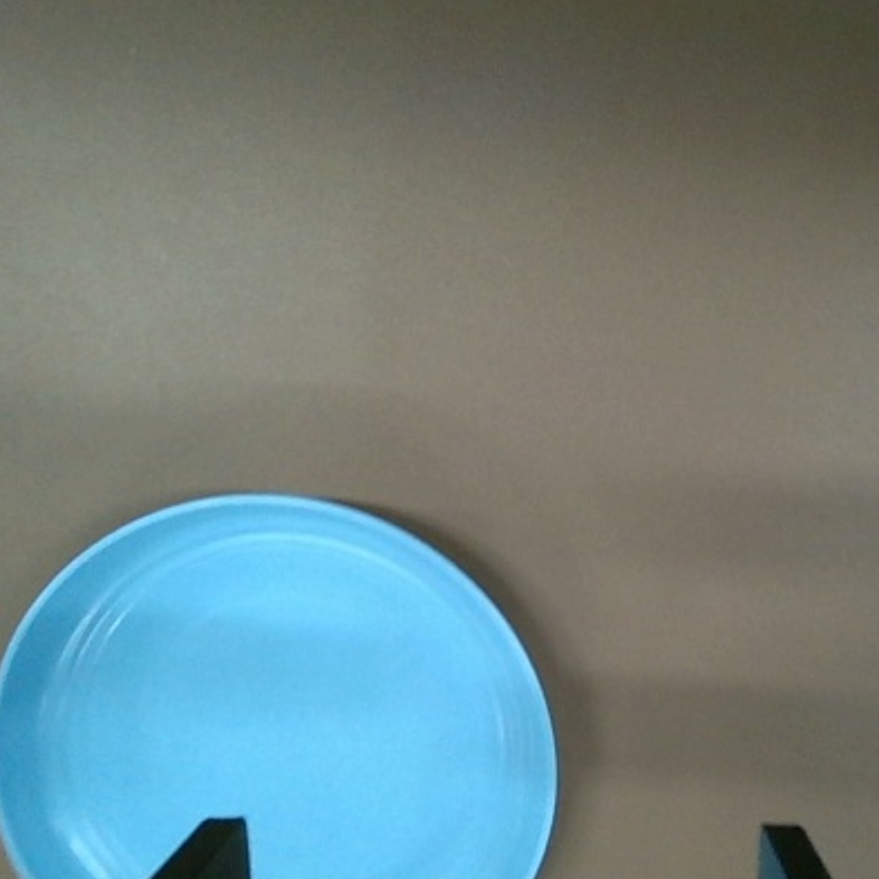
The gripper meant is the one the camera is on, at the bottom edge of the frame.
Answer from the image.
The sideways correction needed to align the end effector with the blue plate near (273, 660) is ten centimetres left.
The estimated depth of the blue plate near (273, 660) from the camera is thirty-two centimetres.
